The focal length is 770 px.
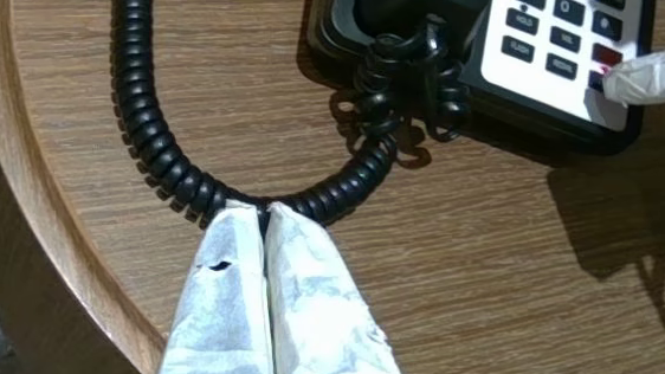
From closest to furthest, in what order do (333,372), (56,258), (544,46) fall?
(333,372) → (56,258) → (544,46)

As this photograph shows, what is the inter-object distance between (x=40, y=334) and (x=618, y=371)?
0.26 m

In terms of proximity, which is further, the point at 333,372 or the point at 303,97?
the point at 303,97

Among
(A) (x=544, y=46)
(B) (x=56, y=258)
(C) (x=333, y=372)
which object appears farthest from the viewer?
(A) (x=544, y=46)

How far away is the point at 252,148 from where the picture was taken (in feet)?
1.06

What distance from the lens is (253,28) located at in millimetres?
344

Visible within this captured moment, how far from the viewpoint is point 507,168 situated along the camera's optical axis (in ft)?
1.25

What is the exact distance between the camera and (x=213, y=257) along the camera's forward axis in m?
0.11

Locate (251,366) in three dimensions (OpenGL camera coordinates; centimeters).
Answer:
(-1.0, -2.2, -9.1)

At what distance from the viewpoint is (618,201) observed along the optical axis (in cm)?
40.5

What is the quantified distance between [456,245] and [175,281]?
0.13 meters

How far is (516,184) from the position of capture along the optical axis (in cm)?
38.1

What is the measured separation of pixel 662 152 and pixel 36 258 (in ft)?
1.05

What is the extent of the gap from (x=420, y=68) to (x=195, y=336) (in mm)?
238

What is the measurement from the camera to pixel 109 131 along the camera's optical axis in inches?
11.64

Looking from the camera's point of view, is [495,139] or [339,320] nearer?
[339,320]

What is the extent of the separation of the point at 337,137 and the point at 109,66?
0.10m

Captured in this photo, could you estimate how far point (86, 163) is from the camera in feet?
0.94

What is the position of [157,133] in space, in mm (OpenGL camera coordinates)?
(-67, 21, -294)

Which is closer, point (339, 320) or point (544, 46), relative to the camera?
point (339, 320)

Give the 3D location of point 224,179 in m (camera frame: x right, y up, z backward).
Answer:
(-0.044, 0.003, -0.311)

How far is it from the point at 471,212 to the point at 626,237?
85mm

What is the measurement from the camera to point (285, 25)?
0.35 meters
